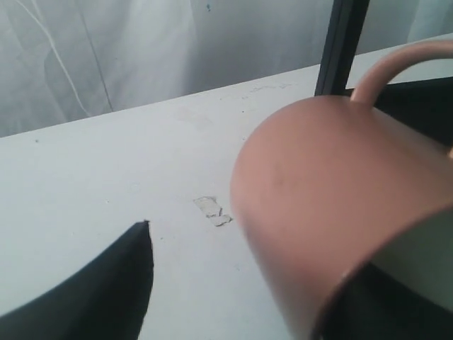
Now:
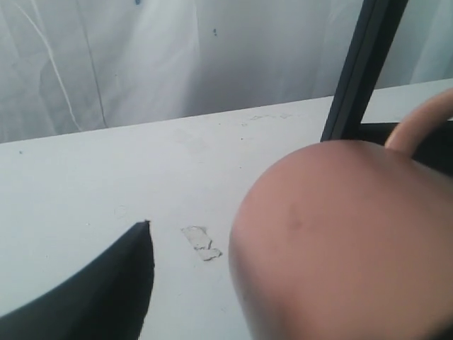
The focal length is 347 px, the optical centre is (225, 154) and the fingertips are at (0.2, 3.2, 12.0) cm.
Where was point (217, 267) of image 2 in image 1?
[228, 231]
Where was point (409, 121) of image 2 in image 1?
[368, 75]
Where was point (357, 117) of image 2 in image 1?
[343, 78]
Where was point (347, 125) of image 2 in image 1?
[334, 84]
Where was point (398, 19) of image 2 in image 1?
out of view
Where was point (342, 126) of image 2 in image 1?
[330, 86]
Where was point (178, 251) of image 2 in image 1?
[191, 220]
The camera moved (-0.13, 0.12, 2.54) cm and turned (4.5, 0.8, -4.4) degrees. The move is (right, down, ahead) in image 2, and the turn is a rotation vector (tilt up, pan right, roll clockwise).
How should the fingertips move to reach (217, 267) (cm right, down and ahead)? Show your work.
In image 1: (228, 231)
Lens distortion: small
With the camera's turn undone = (228, 231) rotated by (-4.5, -0.8, 4.4) degrees = (216, 260)
Parallax in y = 260 - 267 = -7 px, too small to triangulate
Estimated depth ≈ 35.5 cm
Right of the camera = (x - centre x) × depth / focal length = (217 - 225) × 35.5 / 347 = -0.8 cm
Down from the camera = (y - centre y) × depth / focal length = (267 - 154) × 35.5 / 347 = 11.6 cm
From the fingertips = (right, down, depth) - fingertips = (-0.8, 11.6, 35.5) - (0.2, 3.2, 12.0) = (-1.0, 8.4, 23.5) cm
Between the fingers? no
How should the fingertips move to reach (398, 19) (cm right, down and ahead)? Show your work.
In image 1: out of view, so can't triangulate
Estimated depth ≈ 17.1 cm
Right of the camera = (x - centre x) × depth / focal length = (398 - 225) × 17.1 / 347 = 8.5 cm
Down from the camera = (y - centre y) × depth / focal length = (19 - 154) × 17.1 / 347 = -6.7 cm
From the fingertips = (right, down, depth) - fingertips = (8.5, -6.7, 17.1) - (0.2, 3.2, 12.0) = (8.3, -9.9, 5.1) cm
Between the fingers? no
